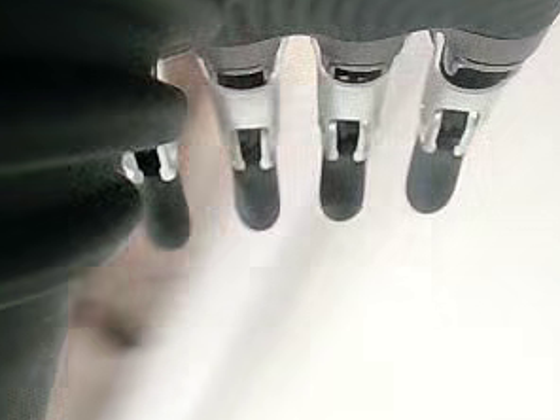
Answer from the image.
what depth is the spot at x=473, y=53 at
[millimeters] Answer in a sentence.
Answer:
The spot at x=473, y=53 sits about 121 millimeters away.
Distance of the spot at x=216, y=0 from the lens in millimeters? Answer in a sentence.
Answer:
I'd say 76 millimeters.
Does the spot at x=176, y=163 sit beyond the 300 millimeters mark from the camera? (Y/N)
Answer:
N
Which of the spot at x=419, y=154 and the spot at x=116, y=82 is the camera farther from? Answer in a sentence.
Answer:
I'd go with the spot at x=419, y=154.
